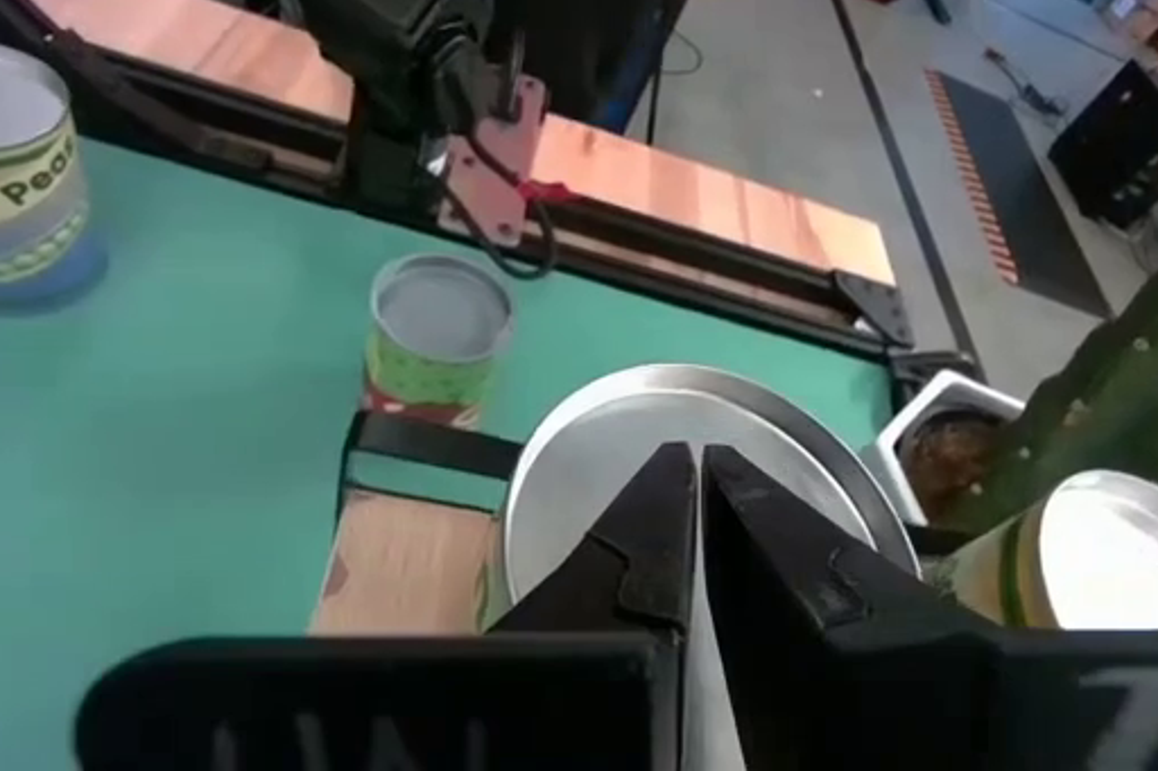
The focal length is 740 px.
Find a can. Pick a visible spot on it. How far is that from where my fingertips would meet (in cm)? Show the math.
Where the fingertips would meet: pixel (712, 486), depth ≈ 10.9 cm
Can: pixel (14, 252), depth ≈ 31.3 cm
Forward = object depth - fingertip depth = 31.3 - 10.9 = 20.4 cm
Right of the fingertips ≈ -27.9 cm
Down from the fingertips ≈ -6.5 cm
Total distance = sqrt(forward^2 + right^2 + down^2) = sqrt(20.4^2 + (-27.9)^2 + (-6.5)^2) = 35.2 cm
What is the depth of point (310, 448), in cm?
34.7
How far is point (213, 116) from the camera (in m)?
0.436
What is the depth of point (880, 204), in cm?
240.2
